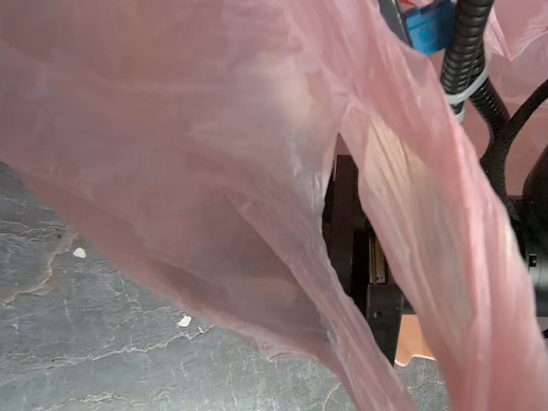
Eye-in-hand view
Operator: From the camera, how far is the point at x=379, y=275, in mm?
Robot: about 144 mm
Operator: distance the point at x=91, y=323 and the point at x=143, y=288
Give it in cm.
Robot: about 3.4 cm
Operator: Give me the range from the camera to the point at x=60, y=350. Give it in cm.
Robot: about 27.9 cm
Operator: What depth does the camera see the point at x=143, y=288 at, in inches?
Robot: about 11.9 in
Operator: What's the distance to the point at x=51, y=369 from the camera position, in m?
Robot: about 0.276 m
